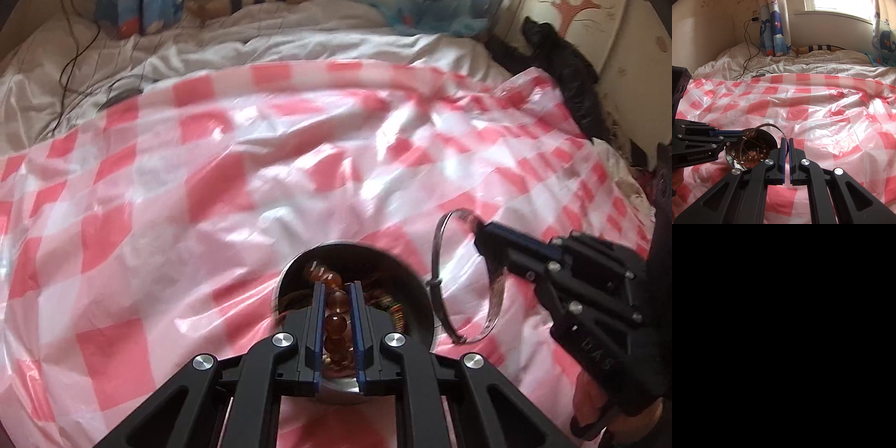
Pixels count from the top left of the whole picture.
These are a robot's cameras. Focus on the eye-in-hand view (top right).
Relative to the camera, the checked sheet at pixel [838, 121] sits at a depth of 9.4 inches.
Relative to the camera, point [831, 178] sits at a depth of 2.4 inches.
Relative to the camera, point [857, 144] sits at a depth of 6.6 inches.
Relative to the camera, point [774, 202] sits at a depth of 4.3 inches.
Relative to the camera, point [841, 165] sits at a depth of 5.3 inches.
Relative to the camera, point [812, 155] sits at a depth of 7.2 inches.
